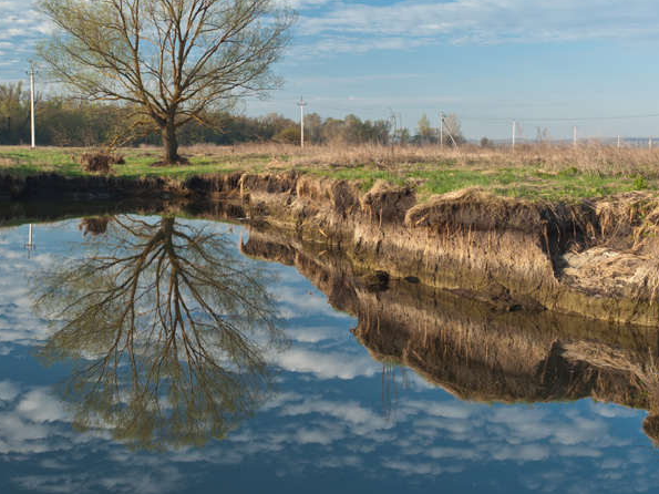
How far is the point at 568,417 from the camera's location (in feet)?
20.2

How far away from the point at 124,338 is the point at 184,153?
2916 cm

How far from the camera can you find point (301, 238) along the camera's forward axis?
54.2 feet

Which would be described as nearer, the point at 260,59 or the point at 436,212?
the point at 436,212

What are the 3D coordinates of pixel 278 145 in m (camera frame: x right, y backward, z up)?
(-2.54, -35.20, 5.16)

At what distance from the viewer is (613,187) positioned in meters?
10.8

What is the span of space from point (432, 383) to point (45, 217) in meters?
15.7

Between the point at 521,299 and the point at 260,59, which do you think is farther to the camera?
the point at 260,59

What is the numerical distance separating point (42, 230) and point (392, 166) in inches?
344

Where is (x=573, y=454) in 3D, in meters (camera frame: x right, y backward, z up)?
(1.95, -5.41, -1.66)

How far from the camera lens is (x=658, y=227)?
28.5 ft

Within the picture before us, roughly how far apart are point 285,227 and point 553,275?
9.79m

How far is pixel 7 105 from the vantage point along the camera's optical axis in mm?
58515

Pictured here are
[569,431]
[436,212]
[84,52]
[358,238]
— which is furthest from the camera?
[84,52]

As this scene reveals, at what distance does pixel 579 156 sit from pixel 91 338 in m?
10.3

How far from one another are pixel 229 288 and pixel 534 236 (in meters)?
4.95

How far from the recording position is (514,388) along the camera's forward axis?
6.89 metres

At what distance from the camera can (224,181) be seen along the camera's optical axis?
24476mm

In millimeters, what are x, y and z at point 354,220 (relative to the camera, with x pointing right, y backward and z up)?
(553, -14441, 548)

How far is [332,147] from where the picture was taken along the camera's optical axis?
23493 mm

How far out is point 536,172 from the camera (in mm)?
13865

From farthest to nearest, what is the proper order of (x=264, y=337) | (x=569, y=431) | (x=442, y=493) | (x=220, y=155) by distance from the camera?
1. (x=220, y=155)
2. (x=264, y=337)
3. (x=569, y=431)
4. (x=442, y=493)

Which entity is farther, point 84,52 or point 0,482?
point 84,52
